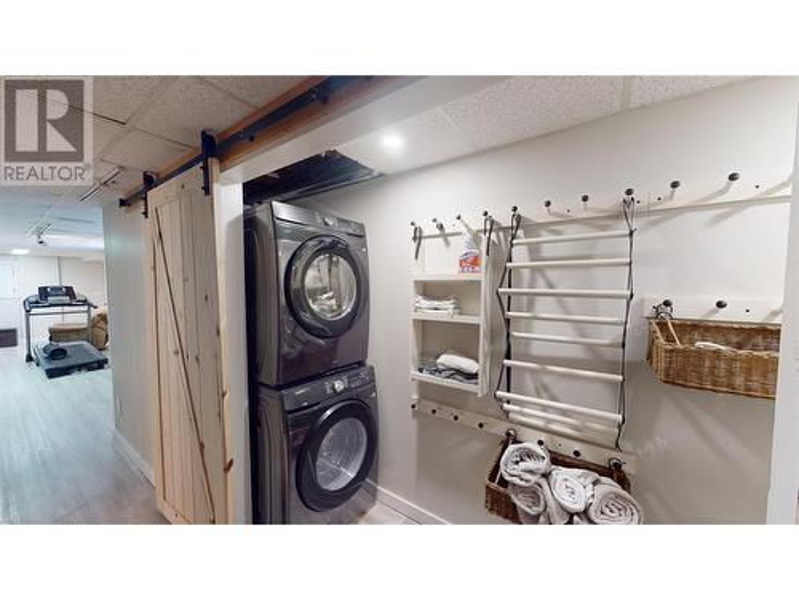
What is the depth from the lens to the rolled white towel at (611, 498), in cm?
94.0
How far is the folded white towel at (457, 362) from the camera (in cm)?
132.8
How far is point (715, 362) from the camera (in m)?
0.820
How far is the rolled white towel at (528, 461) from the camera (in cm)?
107.8
